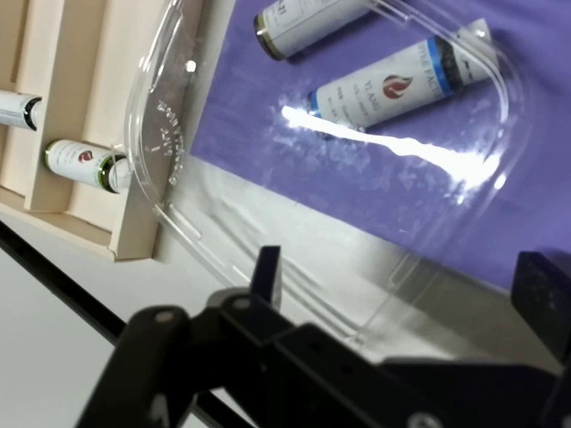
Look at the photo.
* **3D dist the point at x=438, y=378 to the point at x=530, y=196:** 10.8 centimeters
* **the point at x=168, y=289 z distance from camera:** 26.6 centimeters
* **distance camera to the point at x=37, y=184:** 29.5 centimeters
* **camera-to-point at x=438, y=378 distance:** 9.0 centimeters
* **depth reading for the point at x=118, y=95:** 29.1 centimeters
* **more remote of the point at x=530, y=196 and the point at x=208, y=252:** the point at x=208, y=252
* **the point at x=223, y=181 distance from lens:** 24.5 centimeters
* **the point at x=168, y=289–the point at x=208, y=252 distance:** 3.9 centimeters
